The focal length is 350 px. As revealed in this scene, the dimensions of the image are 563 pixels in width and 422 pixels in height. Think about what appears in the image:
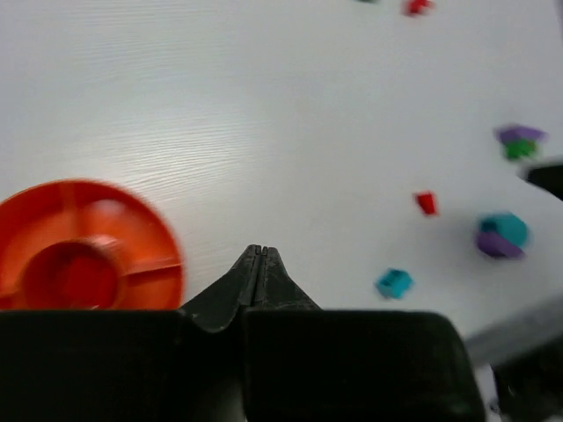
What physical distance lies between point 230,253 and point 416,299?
0.843 ft

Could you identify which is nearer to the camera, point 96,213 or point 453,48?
point 96,213

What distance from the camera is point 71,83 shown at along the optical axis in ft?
1.106

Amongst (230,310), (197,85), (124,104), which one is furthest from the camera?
(197,85)

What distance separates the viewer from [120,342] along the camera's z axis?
3.2 cm

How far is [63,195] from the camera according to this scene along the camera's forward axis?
0.260 m

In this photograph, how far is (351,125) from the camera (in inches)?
17.20

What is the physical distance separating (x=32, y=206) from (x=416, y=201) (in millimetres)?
426

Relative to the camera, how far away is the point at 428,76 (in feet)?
1.582

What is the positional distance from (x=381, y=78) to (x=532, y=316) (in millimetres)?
426

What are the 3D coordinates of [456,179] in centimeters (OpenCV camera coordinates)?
(25.7, -4.9, 48.7)

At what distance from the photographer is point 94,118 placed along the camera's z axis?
0.342m

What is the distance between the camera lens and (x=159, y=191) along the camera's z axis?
0.359 meters

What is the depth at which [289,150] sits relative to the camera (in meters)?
0.408

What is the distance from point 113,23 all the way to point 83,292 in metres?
0.274

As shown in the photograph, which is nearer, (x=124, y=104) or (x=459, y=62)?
(x=124, y=104)

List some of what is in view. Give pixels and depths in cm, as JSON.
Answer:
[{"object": "white bench", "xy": [265, 105], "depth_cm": 40.1}, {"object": "round orange plastic bowl", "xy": [84, 251], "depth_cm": 25.2}]

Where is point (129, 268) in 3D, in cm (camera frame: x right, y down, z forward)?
(-11.2, 4.2, 26.5)
